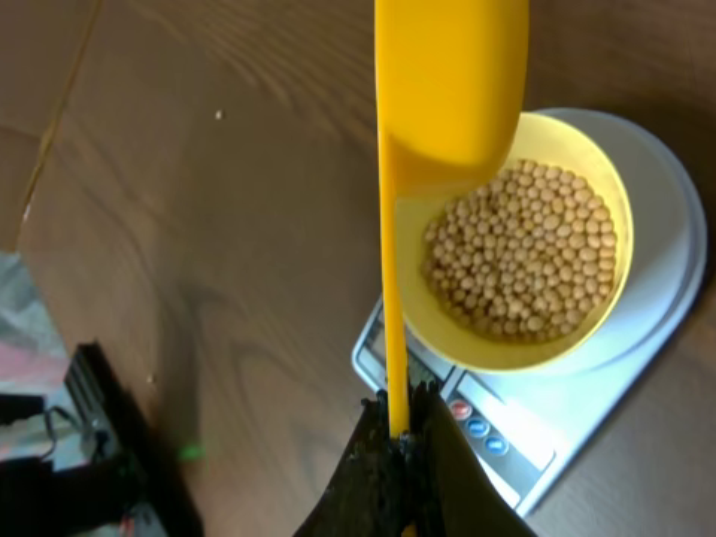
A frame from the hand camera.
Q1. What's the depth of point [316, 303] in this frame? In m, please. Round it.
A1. About 0.40 m.

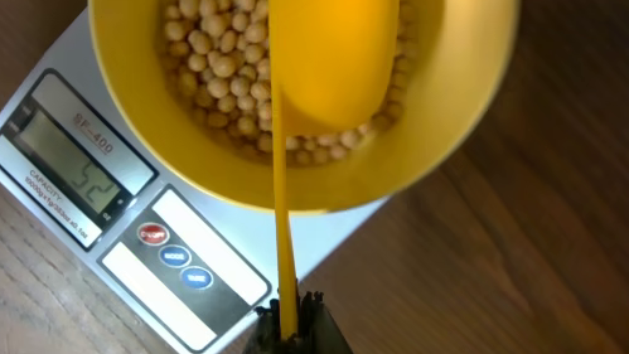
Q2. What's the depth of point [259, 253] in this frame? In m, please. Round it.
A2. About 0.18 m.

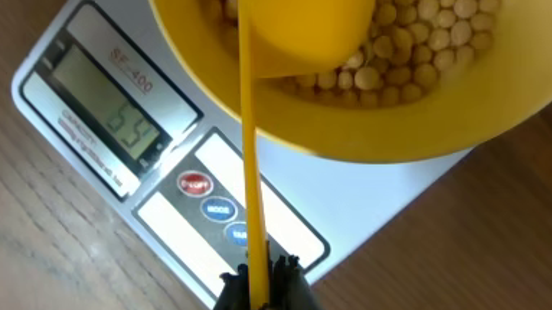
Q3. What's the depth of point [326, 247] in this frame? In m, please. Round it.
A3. About 0.19 m.

